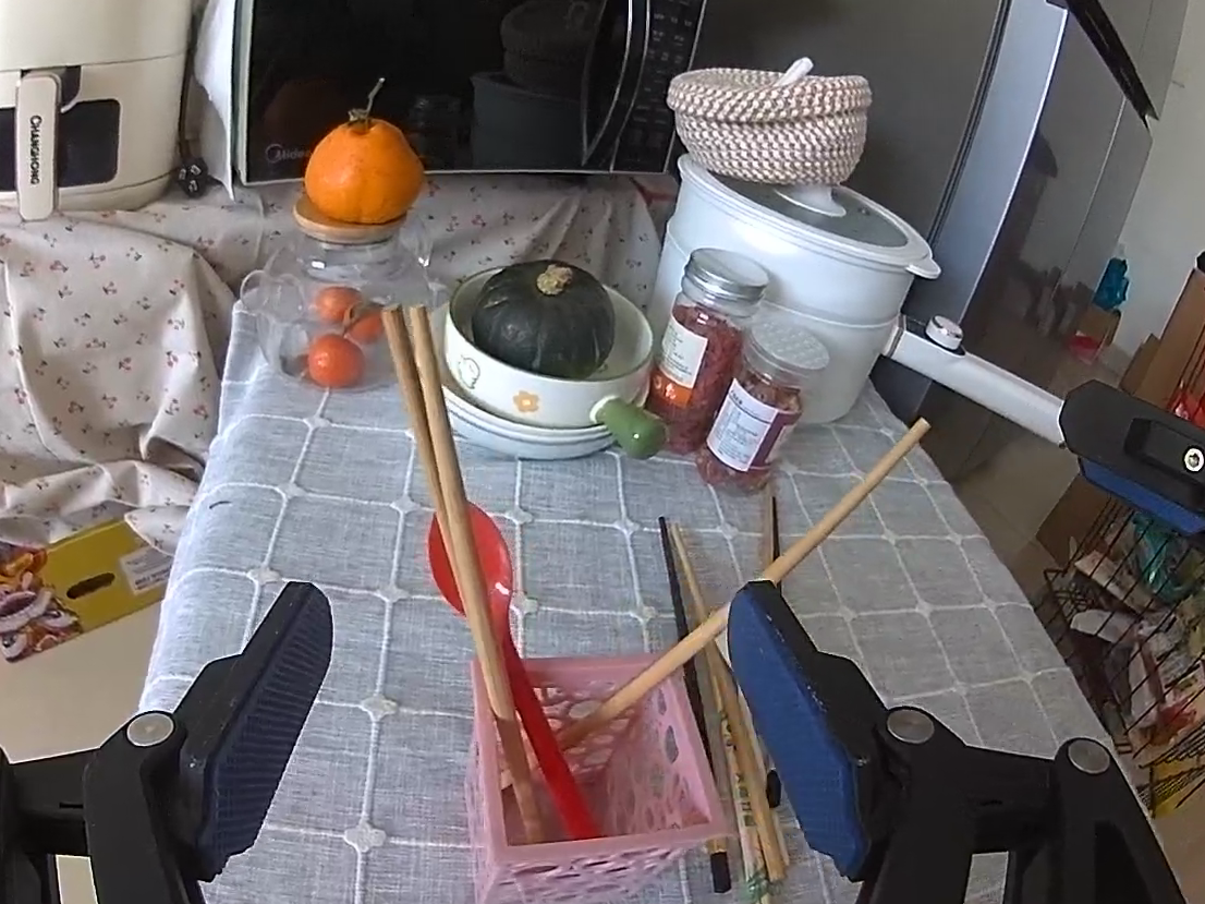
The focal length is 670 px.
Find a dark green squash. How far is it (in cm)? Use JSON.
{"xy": [544, 318], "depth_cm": 43.8}
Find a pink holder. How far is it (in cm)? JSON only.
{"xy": [641, 771], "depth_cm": 23.9}
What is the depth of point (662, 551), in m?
0.425
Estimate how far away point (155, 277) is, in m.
0.488
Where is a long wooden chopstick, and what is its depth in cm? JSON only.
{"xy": [707, 628], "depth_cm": 22.0}
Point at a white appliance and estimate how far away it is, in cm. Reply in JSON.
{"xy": [72, 23], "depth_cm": 37.0}
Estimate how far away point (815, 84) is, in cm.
42.4
